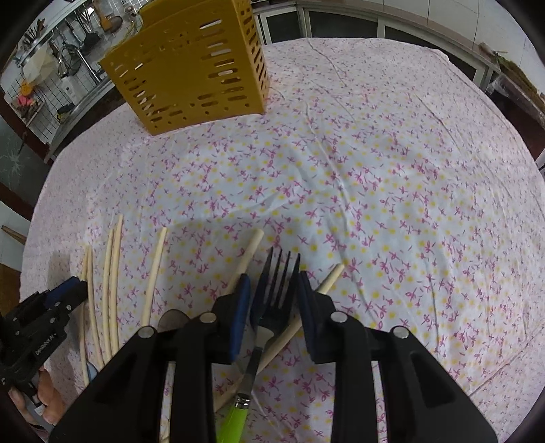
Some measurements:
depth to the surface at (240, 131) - 7 inches
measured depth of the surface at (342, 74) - 8 inches
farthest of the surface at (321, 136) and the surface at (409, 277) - the surface at (321, 136)
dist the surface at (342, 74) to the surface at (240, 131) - 6 inches
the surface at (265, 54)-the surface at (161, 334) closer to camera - the surface at (161, 334)
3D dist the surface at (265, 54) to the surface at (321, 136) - 9 inches
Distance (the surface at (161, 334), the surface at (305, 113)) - 8 inches
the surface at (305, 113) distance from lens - 7 inches
